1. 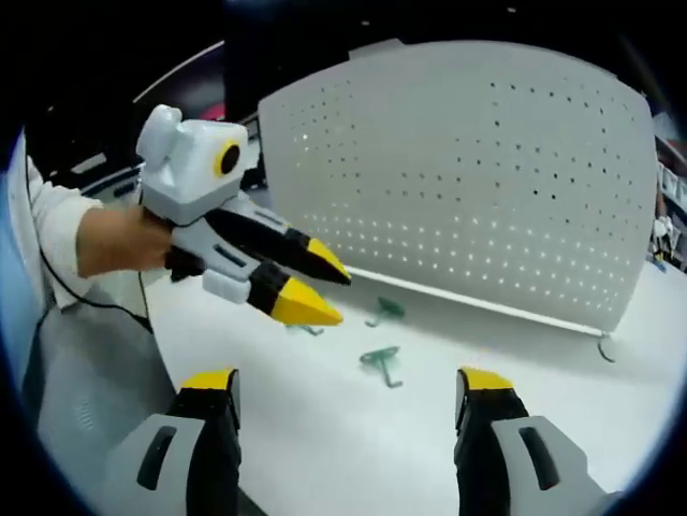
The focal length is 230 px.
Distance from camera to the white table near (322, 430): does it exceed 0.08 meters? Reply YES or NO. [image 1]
YES
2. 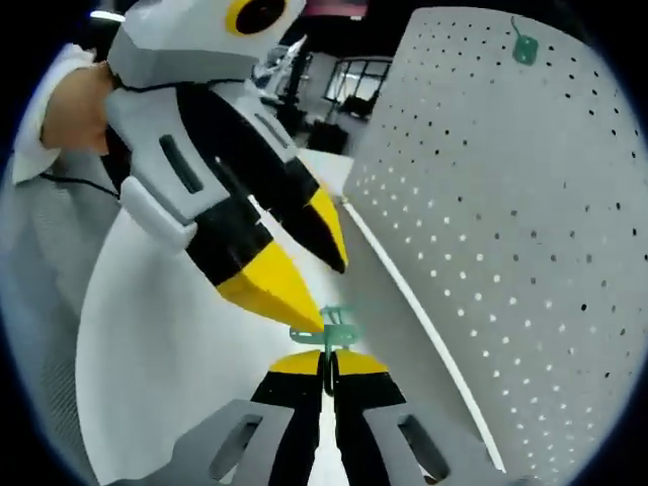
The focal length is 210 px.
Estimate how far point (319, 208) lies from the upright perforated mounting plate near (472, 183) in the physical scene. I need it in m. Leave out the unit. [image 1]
0.271
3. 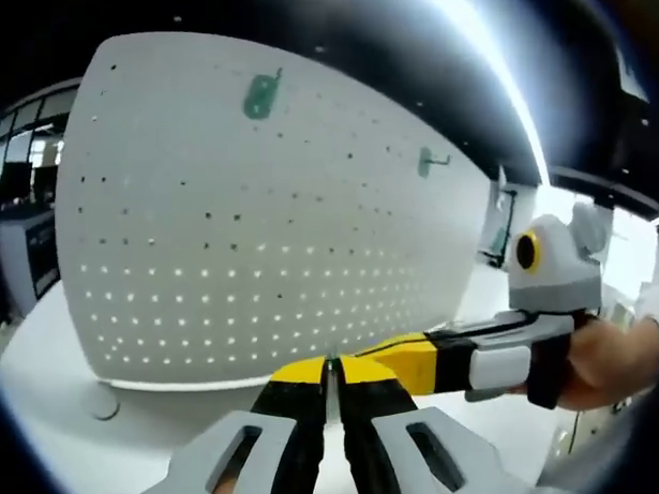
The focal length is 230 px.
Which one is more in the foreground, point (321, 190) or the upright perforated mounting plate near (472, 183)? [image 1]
upright perforated mounting plate near (472, 183)
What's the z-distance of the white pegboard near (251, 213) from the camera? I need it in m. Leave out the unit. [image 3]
0.191
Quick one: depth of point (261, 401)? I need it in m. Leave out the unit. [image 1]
0.196
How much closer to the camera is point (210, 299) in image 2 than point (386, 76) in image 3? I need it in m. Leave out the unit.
2.000
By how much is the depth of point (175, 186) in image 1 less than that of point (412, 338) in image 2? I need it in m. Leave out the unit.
0.096
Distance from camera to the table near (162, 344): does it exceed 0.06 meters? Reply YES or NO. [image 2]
YES
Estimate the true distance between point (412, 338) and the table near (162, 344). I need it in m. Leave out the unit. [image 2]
0.232
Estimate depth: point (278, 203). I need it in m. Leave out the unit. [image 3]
0.201
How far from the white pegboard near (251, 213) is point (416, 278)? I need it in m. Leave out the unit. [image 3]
0.274
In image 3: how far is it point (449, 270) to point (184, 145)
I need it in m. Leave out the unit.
0.464
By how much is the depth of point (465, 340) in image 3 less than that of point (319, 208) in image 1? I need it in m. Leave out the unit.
0.315
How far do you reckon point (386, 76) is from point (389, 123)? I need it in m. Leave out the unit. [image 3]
2.809
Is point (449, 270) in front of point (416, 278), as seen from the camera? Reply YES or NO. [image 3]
NO
